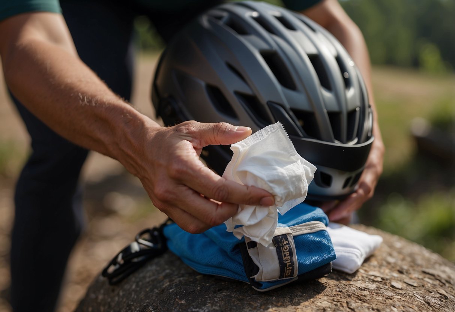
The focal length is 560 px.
Relative to the camera, the blue fabric at (228, 252) sits at a depth of 0.529 metres.
The estimated depth of the crumpled white tissue at (269, 176) from the camera is 0.455 metres.
The black clip at (136, 254) has a depth from the camera of 0.619 metres.
